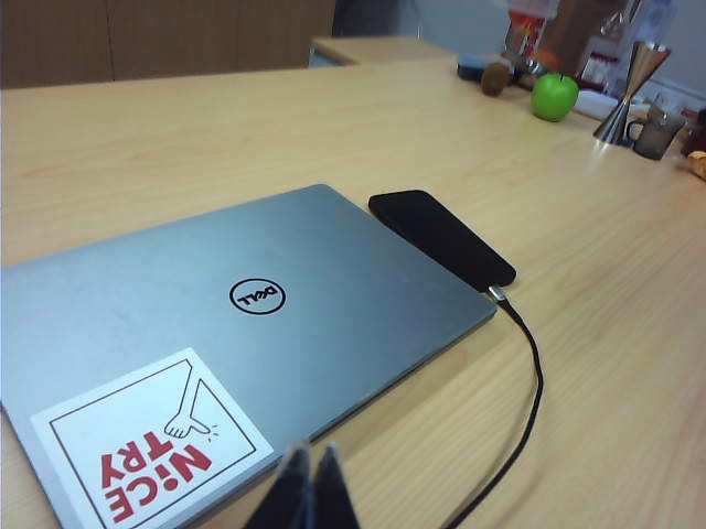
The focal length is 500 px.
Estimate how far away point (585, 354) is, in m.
0.418
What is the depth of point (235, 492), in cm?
25.4
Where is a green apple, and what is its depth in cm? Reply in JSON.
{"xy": [555, 93], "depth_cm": 89.0}
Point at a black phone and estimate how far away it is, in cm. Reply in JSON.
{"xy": [413, 214], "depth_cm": 52.9}
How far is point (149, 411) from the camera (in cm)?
27.7
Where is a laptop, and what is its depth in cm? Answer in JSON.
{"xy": [174, 349], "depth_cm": 31.3}
